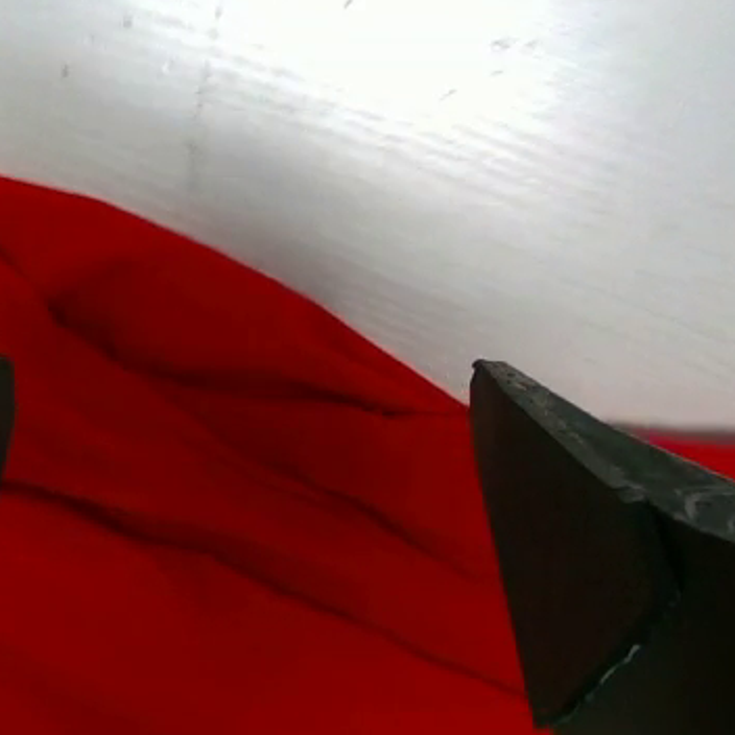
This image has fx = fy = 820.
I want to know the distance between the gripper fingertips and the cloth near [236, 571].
11.7 centimetres
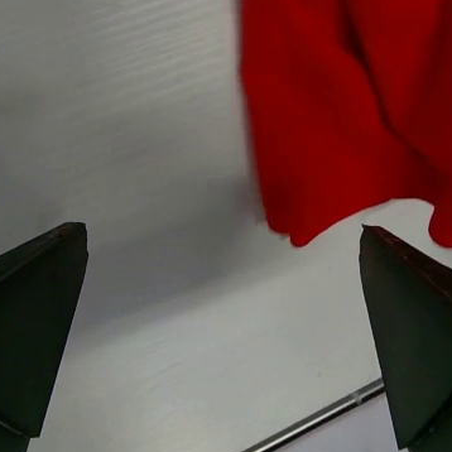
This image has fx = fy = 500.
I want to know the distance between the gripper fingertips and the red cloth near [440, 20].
11.3 centimetres
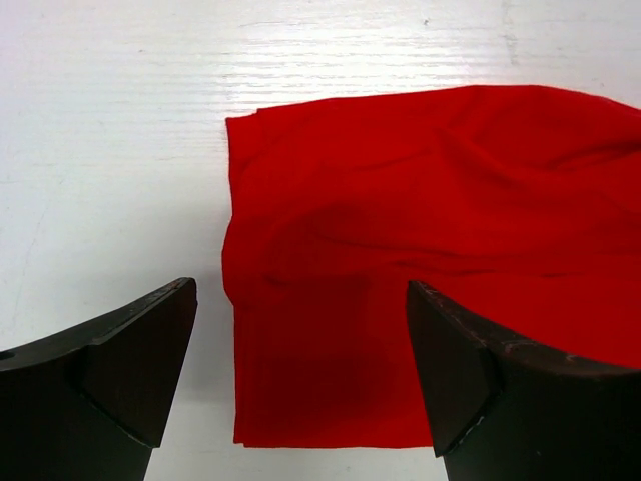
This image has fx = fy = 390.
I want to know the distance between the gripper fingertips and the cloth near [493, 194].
9.6 centimetres
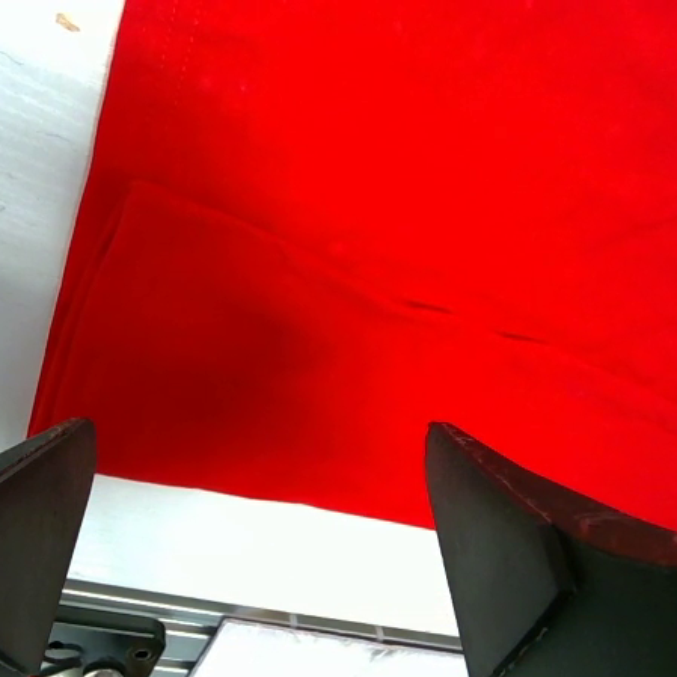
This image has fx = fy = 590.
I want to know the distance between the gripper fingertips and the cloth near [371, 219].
8.8 centimetres
